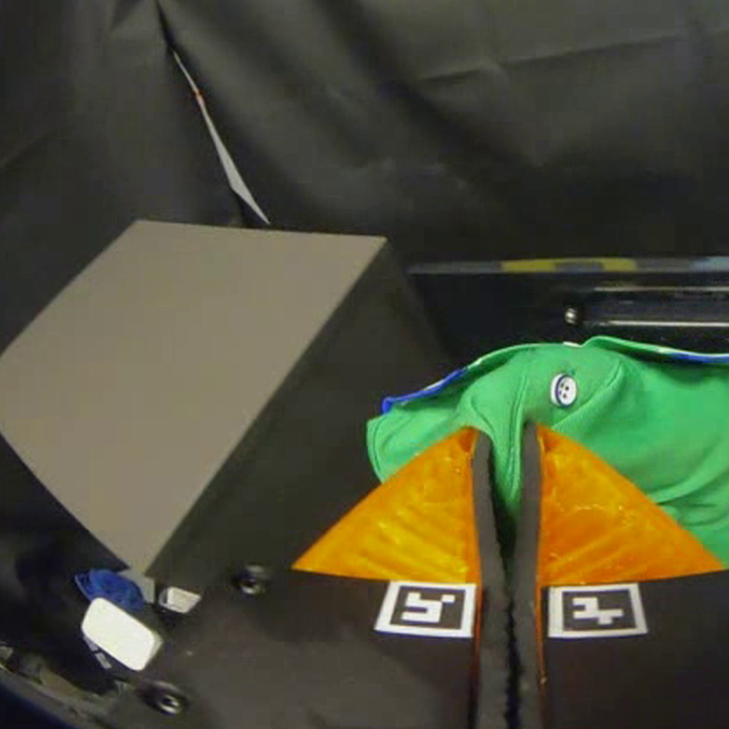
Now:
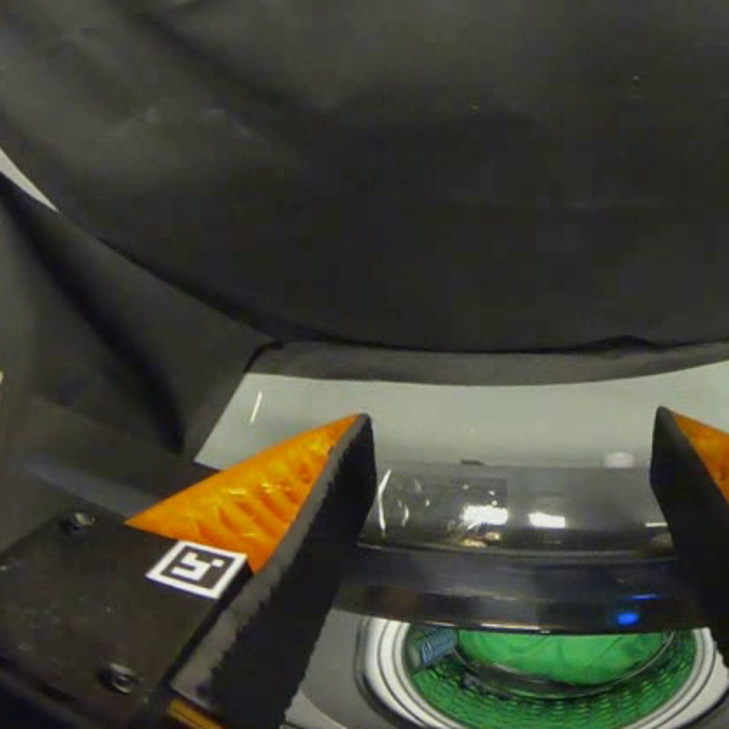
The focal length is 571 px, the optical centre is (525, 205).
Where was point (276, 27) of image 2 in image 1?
[501, 100]
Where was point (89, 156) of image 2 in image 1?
[324, 190]
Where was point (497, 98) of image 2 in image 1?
[666, 162]
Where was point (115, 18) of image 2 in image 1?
[368, 82]
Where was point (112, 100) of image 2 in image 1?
[354, 146]
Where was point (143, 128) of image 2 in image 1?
[378, 172]
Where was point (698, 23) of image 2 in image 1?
out of view
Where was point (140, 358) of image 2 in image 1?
hidden
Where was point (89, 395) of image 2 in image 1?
hidden
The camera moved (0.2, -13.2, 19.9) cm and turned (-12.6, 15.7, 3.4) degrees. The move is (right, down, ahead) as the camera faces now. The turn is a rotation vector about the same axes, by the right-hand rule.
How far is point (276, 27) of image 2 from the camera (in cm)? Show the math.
Match in image 1: (501, 100)
Lens distortion: too large to triangulate
Estimated depth ≈ 59.6 cm
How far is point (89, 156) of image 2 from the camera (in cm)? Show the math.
Match in image 1: (324, 190)
Lens distortion: too large to triangulate
Estimated depth ≈ 69.0 cm
